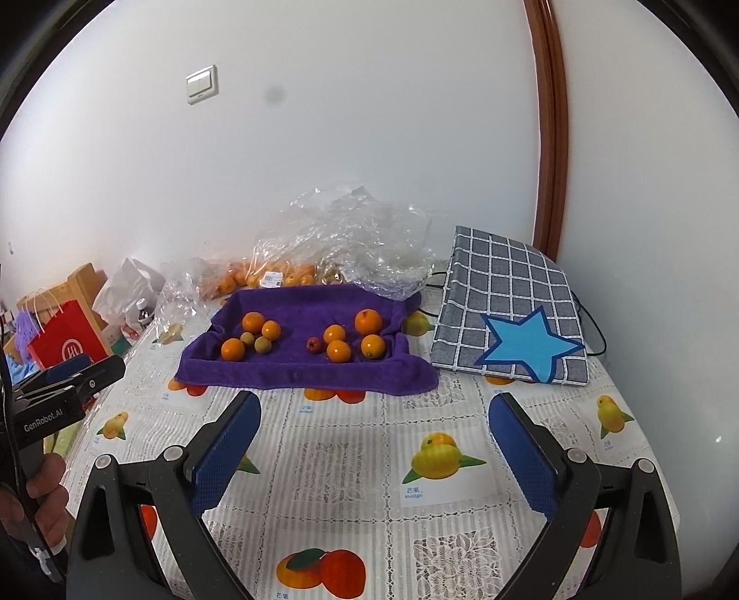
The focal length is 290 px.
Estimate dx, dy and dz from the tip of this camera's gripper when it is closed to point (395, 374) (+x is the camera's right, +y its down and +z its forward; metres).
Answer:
(0.024, 0.037, 0.217)

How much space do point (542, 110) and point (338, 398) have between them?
73.1cm

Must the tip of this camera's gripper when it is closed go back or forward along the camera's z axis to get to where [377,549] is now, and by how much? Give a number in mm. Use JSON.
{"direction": "forward", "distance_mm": 66}

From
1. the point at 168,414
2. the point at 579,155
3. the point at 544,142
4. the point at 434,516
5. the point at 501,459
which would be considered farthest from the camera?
the point at 544,142

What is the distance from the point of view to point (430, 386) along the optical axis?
355 millimetres

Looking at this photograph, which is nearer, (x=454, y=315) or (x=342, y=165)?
(x=454, y=315)

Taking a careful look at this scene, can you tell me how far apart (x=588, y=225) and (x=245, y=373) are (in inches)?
27.22

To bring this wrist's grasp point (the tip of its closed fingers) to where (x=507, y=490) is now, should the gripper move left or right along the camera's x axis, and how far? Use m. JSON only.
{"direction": "right", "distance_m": 0.134}

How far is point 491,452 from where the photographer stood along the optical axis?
26.9cm

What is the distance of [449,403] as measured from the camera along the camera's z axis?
0.332 m

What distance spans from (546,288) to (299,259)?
0.508 m

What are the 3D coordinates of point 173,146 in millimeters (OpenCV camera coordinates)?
(-517, -432, 494)

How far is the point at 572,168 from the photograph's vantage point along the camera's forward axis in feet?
1.513

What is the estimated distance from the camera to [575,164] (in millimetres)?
444

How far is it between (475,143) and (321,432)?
63.4 cm

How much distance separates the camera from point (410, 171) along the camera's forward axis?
0.573m

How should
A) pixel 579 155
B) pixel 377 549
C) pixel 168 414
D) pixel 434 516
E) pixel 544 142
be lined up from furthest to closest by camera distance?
pixel 544 142 > pixel 579 155 > pixel 168 414 > pixel 434 516 > pixel 377 549

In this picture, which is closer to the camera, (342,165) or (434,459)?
(434,459)

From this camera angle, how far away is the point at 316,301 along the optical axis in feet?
1.728

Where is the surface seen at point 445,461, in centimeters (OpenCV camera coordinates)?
(7.5, 15.7, 26.8)

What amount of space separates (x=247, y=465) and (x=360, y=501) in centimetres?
13.7

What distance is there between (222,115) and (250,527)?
2.512 feet

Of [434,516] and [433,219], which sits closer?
[434,516]

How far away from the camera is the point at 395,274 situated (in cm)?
51.2

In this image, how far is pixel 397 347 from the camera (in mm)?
379

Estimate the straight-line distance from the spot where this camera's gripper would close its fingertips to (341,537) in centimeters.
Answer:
19.3

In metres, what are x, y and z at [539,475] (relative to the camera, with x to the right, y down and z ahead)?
(0.049, 0.048, 0.064)
